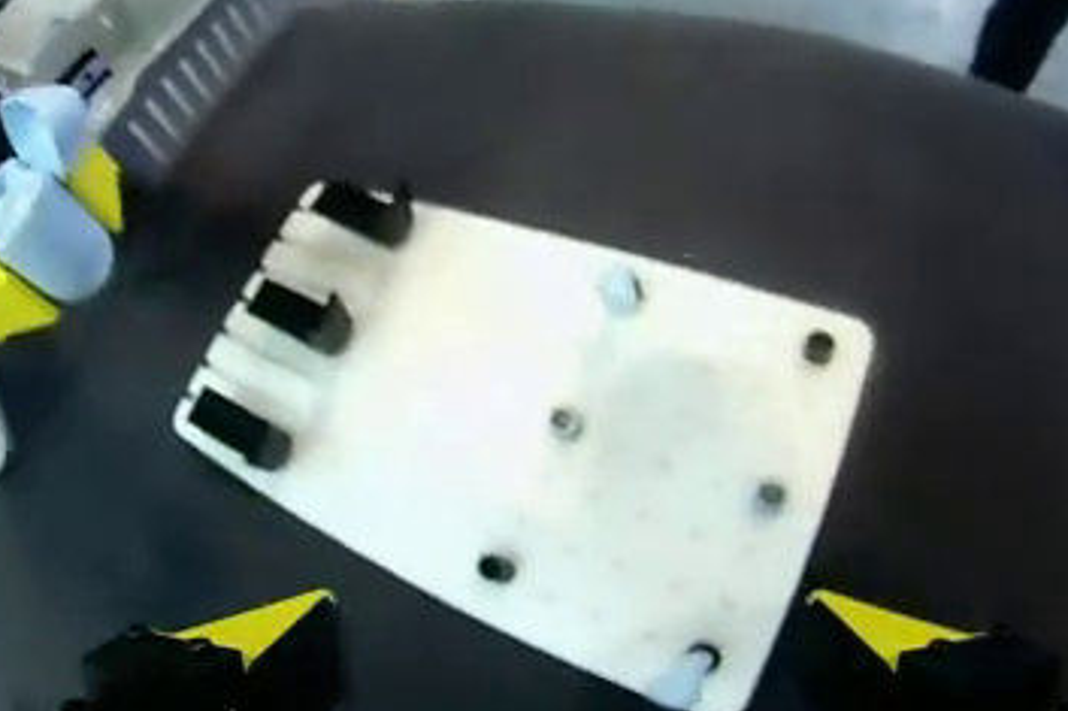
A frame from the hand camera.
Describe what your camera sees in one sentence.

A white board with rounded corners, holding black pieces along one end and several small dark round holes or pegs, lies on a dark surface, with yellow-tipped gripper fingers at the bottom of the view.

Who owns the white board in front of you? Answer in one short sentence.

I can't tell who owns it from the photo.

Tell me if the board at (549, 437) would slide into a 30 centimeters opening without touching the sides. Format: JSON

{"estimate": true}

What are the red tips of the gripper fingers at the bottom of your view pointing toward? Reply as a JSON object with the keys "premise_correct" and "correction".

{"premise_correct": false, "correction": "The gripper finger tips at the bottom are yellow, not red; they point inward and upward toward the white board."}

